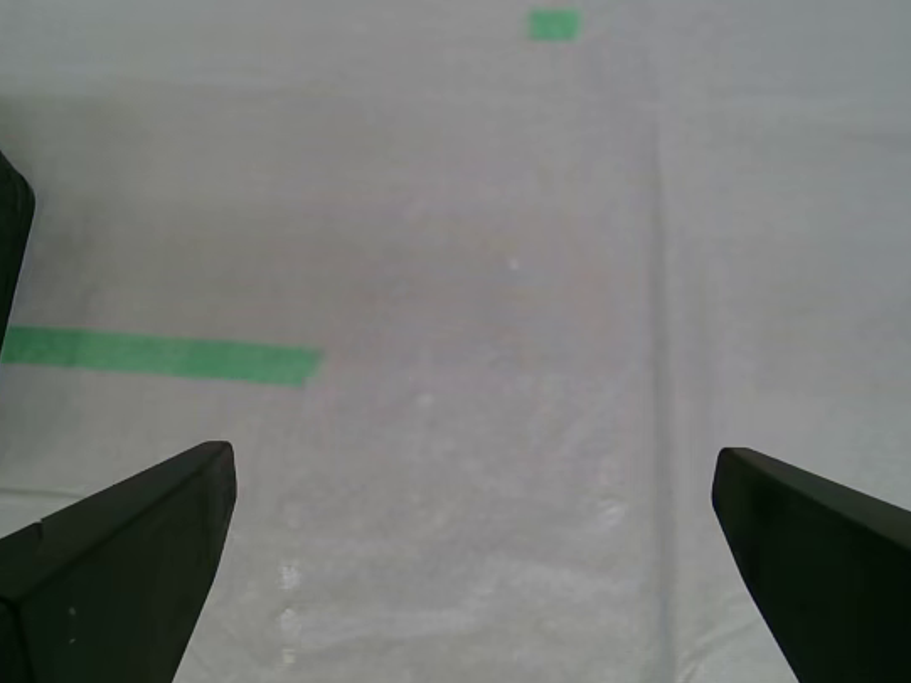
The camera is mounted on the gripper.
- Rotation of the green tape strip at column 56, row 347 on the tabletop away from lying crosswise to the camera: 4°
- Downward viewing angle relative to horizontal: 72°
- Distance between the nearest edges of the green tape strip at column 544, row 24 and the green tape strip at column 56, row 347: 8.5 inches
